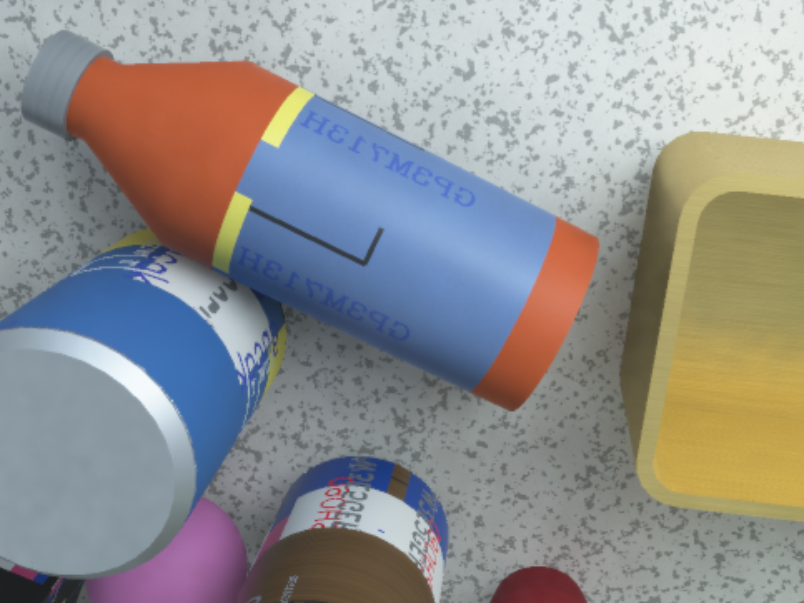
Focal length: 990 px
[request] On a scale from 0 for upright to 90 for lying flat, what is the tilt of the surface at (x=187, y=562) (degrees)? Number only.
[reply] 40
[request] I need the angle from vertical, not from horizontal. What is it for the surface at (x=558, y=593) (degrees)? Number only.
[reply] 13
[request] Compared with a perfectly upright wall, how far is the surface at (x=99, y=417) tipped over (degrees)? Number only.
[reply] 90
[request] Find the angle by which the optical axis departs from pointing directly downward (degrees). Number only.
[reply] 20
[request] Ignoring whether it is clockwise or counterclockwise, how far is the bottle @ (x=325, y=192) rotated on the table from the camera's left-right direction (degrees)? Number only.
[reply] 25
